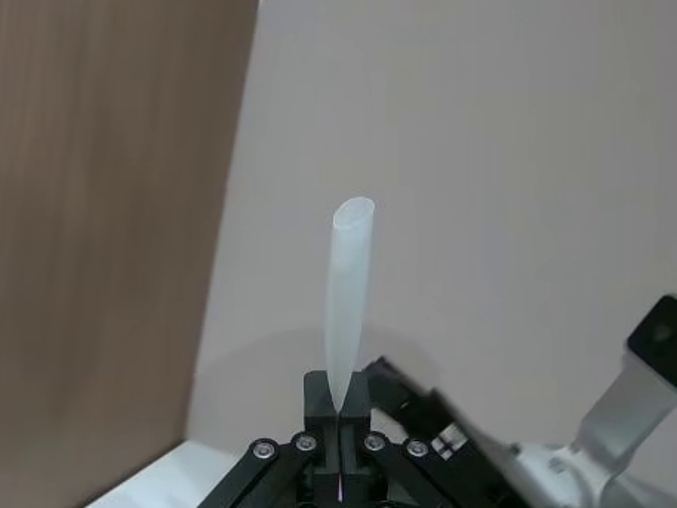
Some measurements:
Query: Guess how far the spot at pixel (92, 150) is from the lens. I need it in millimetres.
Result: 533 millimetres.
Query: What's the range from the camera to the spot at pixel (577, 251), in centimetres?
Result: 67.9 centimetres.
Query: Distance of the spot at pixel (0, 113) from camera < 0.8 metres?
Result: Yes.
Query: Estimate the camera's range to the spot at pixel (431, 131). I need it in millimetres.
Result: 711 millimetres.
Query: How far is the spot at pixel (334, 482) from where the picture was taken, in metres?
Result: 0.150 metres.
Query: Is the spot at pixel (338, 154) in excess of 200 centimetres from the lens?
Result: No.
